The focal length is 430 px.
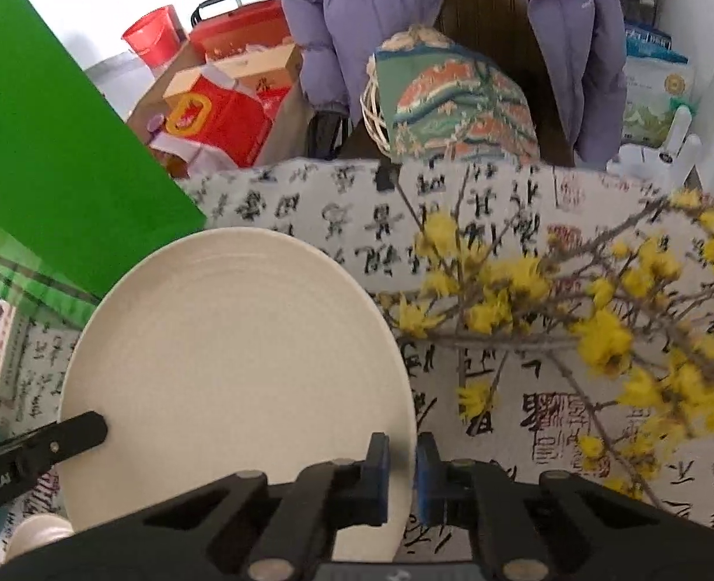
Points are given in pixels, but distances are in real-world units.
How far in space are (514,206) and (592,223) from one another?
5.0 cm

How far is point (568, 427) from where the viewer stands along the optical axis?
0.191 m

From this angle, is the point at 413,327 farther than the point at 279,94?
No

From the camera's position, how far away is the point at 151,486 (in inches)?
6.85

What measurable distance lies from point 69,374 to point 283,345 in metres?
0.117

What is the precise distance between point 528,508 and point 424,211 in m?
0.212

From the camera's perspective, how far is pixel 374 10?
0.598 m

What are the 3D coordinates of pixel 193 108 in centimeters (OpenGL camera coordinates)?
(-26.9, 30.1, -63.1)

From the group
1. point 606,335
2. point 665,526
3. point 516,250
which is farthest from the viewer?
point 516,250

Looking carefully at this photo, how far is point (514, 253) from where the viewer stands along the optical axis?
239 millimetres

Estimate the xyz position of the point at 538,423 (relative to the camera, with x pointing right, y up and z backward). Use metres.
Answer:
(0.090, -0.065, -0.195)

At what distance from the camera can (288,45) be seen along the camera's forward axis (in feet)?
2.650

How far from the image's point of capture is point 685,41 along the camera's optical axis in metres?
0.878

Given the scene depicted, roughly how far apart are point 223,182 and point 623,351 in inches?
11.65

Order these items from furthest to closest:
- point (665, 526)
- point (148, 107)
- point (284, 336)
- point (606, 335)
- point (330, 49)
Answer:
point (148, 107)
point (330, 49)
point (284, 336)
point (606, 335)
point (665, 526)

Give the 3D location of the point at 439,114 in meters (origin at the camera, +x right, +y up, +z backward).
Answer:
(0.099, 0.224, -0.511)

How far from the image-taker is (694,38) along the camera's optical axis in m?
0.818

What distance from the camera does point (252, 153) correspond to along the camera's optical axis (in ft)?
2.251

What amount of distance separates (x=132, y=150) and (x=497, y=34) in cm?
61.0

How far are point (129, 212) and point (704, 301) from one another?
13.56 inches

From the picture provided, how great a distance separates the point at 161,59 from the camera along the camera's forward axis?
2.163 m

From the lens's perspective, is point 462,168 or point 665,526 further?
point 462,168
